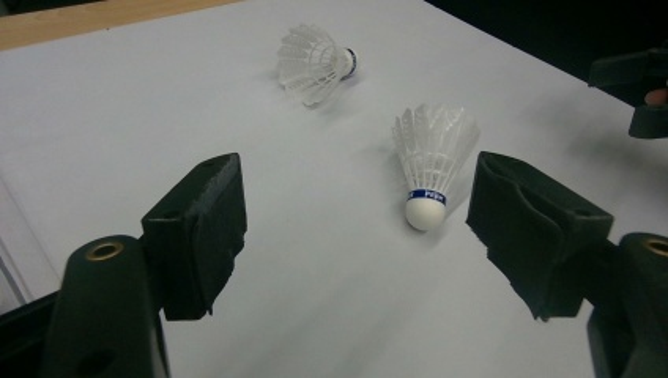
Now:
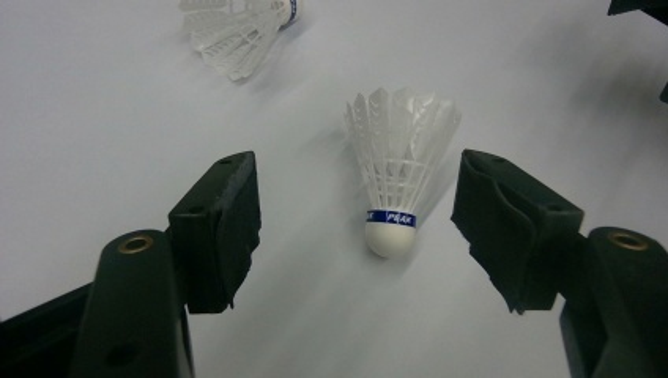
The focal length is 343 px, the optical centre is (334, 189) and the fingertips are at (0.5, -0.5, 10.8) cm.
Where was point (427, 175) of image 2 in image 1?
[455, 170]
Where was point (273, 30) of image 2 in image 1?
[337, 78]
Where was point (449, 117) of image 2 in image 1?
[472, 129]
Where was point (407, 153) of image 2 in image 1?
[441, 149]
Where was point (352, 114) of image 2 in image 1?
[400, 124]
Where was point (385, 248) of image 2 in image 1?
[421, 220]
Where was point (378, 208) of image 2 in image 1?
[418, 188]
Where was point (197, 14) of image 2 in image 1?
[287, 61]
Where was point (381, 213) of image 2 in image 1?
[420, 191]
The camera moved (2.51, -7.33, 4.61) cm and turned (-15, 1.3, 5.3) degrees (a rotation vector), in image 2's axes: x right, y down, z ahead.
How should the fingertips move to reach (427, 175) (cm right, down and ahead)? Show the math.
In image 1: (455, 170)
Lens distortion: small
With the camera's turn undone = (455, 170) rotated by (15, -1.3, -5.3) degrees = (446, 65)
Parallax in y = 65 − 175 = -110 px
Pixels from centre = 65 − 189 = -124 px
Depth = (focal length × move down − pixels from centre × move ahead) / parallax = (343 × (-7.33) − (-124) × 4.61) / (-110) = (-2514.19 − (-571.64)) / (-110) = -1942.55 / (-110) = 17.7 cm
Right of the camera = (x − centre x) × depth / focal length = (427 − 334) × 17.7 / 343 = 4.8 cm
Down from the camera = (y − centre y) × depth / focal length = (175 − 189) × 17.7 / 343 = -0.7 cm
From the fingertips = (right, down, depth) − fingertips = (4.8, -0.7, 17.7) − (0.5, -0.5, 10.8) = (4.3, -0.2, 6.9) cm
If I closed now, would that point be between the fingertips? no
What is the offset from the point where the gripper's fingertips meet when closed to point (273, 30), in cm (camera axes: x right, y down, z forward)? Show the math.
In image 1: (337, 78)
Lens distortion: small
With the camera's turn undone = (337, 78) rotated by (15, -1.3, -5.3) degrees = (313, -32)
Parallax in y = -32 − 30 = -62 px
Pixels from centre = -32 − 189 = -221 px
Depth = (focal length × move down − pixels from centre × move ahead) / parallax = (343 × (-7.33) − (-221) × 4.61) / (-62) = (-2514.19 − (-1018.81)) / (-62) = -1495.38 / (-62) = 24.1 cm
Right of the camera = (x − centre x) × depth / focal length = (273 − 334) × 24.1 / 343 = -4.3 cm
Down from the camera = (y − centre y) × depth / focal length = (30 − 189) × 24.1 / 343 = -11.2 cm
From the fingertips = (right, down, depth) − fingertips = (-4.3, -11.2, 24.1) − (0.5, -0.5, 10.8) = (-4.8, -10.7, 13.3) cm
If I closed now, would that point be between the fingertips? no
